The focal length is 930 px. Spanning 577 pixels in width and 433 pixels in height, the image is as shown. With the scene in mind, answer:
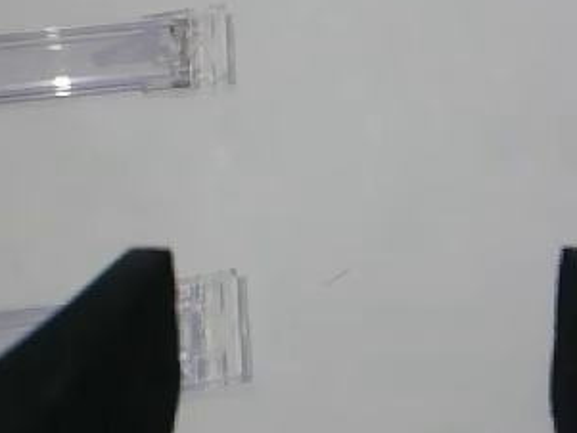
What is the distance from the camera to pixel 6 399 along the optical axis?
0.275 feet

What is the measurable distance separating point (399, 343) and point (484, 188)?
6.7 centimetres

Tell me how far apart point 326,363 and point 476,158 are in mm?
95

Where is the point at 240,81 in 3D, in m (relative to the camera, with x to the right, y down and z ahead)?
(-0.019, -0.052, 0.358)

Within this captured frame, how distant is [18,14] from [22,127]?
5.6cm

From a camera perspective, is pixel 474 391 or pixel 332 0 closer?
pixel 474 391

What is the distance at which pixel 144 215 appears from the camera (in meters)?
0.33

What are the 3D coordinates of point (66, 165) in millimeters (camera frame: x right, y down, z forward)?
(-79, -19, 343)

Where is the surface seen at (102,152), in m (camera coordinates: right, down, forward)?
(-0.067, -0.024, 0.345)

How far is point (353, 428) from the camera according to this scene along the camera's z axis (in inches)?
11.59

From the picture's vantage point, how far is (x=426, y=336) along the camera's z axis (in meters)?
0.31

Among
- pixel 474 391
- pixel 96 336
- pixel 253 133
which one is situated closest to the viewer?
pixel 96 336

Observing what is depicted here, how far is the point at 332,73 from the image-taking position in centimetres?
35.9

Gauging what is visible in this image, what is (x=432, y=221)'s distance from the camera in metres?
0.33

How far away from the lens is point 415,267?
0.32 metres

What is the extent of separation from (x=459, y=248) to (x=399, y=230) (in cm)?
2.1

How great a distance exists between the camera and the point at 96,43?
369 millimetres

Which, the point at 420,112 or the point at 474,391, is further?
the point at 420,112

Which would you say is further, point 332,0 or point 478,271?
point 332,0

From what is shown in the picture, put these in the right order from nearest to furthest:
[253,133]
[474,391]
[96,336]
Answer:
[96,336] → [474,391] → [253,133]

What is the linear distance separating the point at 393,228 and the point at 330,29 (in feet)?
0.31

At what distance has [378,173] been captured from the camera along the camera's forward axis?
33.7cm

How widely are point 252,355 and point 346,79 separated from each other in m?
0.12
